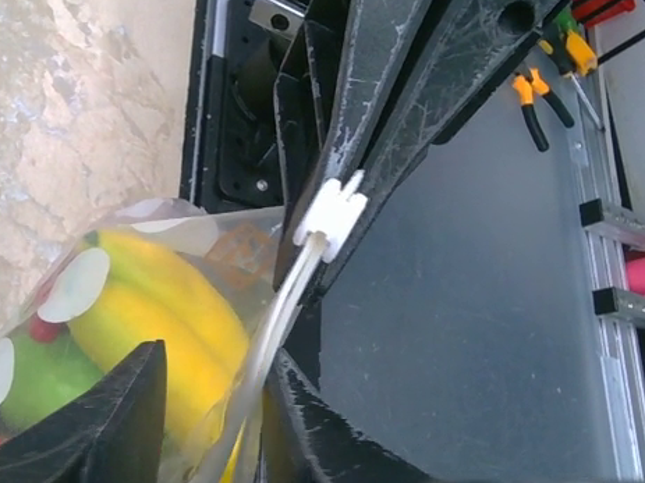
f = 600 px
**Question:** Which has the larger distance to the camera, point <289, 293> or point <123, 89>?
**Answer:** Point <123, 89>

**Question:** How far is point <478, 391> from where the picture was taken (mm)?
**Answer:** About 577mm

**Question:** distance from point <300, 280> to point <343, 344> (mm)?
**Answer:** About 365mm

